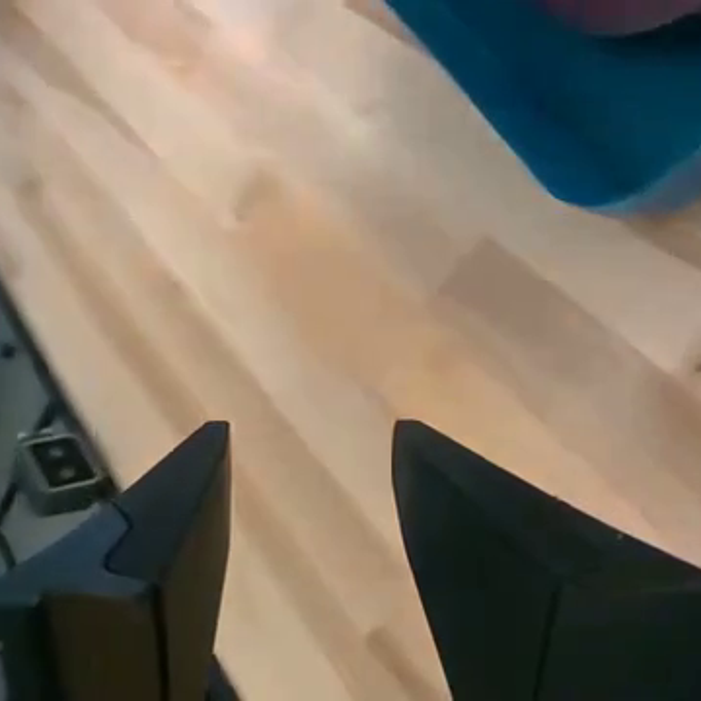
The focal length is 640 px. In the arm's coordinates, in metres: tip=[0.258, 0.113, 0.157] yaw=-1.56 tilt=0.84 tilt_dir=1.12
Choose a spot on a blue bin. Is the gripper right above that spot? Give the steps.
Blue bin: pixel (631, 115)
Going straight down, the gripper lands at: (625, 395)
Gap right in the image ≈ 0.000 m
Gap up in the image ≈ 0.101 m
Image right, in the arm's axes = (cos(yaw), sin(yaw)) = (cos(-1.56), sin(-1.56)) = (0.011, -1.000)
Image up, in the arm's axes = (-sin(yaw), cos(yaw)) = (1.000, 0.011)
Move = gap right × image right + gap up × image up = 0.000 × (0.011, -1.000) + 0.101 × (1.000, 0.011) = (0.101, 0.001) m
Goal = tip + move = (0.258, 0.113) + (0.101, 0.001) = (0.359, 0.114) m
Distance to move = √(0.101² + 0.001²) = 0.101 m
Lined up (within 0.02 m)? 0.101 ≥ 0.02, so no
